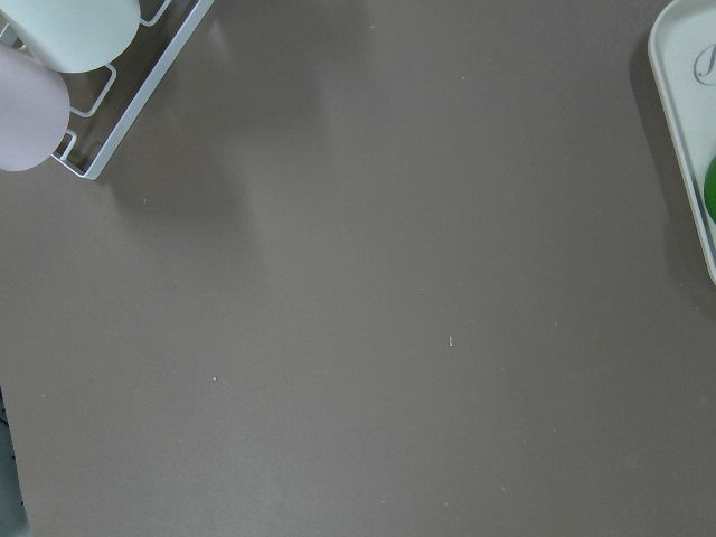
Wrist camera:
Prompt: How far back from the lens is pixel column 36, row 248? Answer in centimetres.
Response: 43.4 cm.

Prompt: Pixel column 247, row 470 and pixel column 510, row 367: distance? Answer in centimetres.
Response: 22.0 cm.

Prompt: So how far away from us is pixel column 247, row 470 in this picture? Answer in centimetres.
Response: 41.2 cm.

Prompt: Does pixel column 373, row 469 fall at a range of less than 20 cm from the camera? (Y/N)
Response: N.

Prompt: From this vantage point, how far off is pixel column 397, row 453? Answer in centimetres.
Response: 39.6 cm.

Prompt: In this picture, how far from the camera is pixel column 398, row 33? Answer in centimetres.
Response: 38.9 cm.

